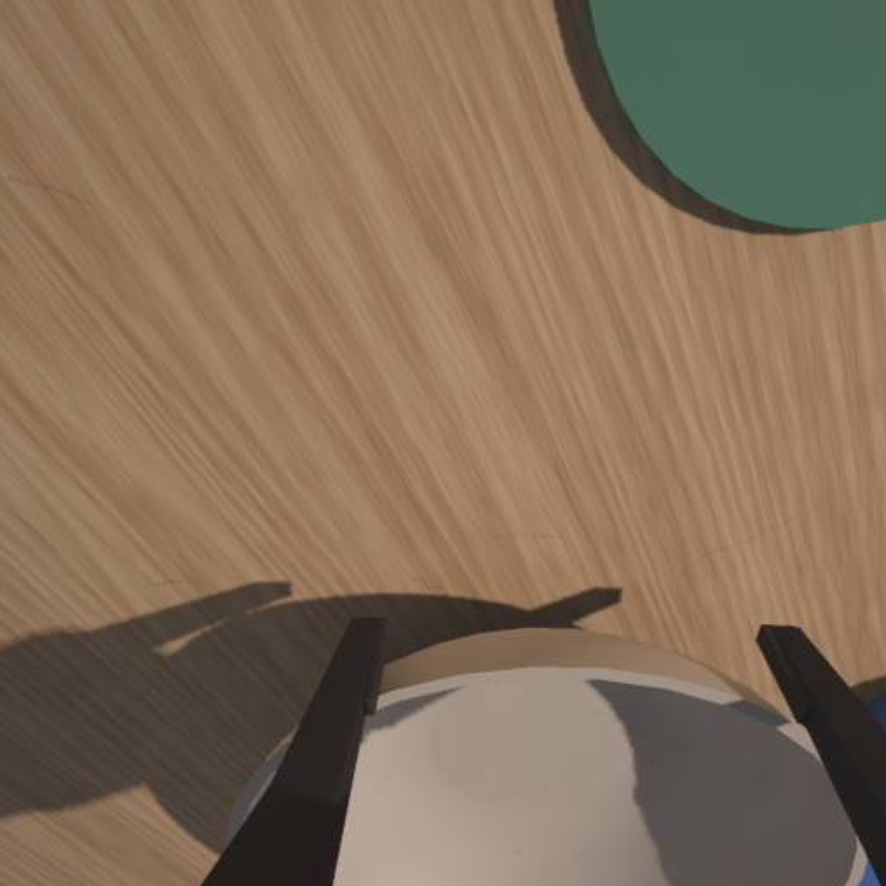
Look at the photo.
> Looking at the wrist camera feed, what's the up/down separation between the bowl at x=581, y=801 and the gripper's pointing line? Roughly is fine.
4 in down
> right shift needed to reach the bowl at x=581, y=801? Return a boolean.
True
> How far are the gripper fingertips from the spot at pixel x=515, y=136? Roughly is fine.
Roughly 4 in
